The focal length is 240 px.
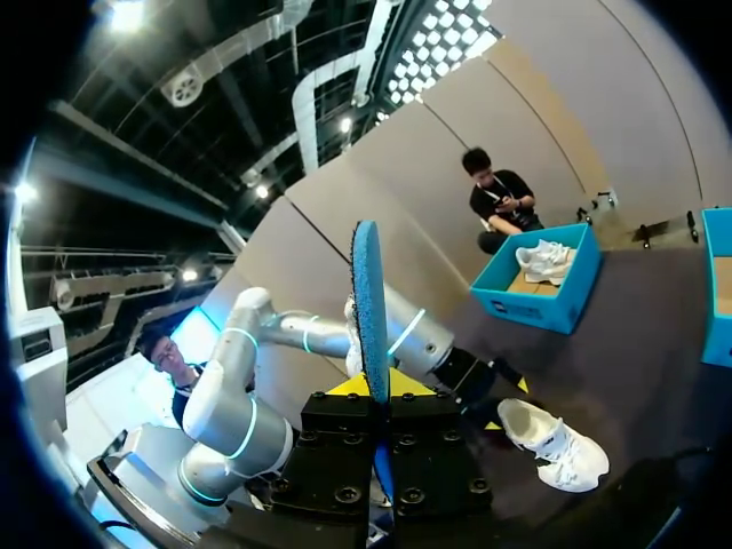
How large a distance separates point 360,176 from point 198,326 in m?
1.748

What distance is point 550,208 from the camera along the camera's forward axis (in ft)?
5.976

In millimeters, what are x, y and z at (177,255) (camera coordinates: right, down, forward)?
(-5084, -634, 4362)

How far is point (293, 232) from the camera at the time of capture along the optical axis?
1.629 m

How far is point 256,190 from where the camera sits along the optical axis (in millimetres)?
5183

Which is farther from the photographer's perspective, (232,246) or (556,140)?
(232,246)

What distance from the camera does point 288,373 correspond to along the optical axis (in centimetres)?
191.8

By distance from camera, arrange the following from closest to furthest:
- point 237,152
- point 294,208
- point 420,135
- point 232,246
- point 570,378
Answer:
point 570,378 < point 294,208 < point 420,135 < point 237,152 < point 232,246

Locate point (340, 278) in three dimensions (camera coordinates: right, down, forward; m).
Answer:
(-0.305, -0.019, 1.728)

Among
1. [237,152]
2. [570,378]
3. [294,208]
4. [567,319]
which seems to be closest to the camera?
[570,378]

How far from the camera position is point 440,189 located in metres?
1.863

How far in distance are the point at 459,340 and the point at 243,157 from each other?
19.534 ft

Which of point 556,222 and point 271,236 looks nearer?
point 271,236

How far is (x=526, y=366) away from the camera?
53.4 cm

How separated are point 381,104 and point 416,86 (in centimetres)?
112.7

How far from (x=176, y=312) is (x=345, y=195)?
225.60 inches

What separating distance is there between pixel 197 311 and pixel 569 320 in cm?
214.9

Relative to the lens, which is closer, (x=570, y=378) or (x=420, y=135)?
(x=570, y=378)

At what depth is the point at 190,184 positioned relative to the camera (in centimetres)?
372.2

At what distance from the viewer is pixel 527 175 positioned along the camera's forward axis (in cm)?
174.9

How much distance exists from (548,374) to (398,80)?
6.241 m

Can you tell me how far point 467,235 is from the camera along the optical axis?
197.0 cm

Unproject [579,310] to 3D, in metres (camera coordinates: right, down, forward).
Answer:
(0.531, 0.079, 0.486)
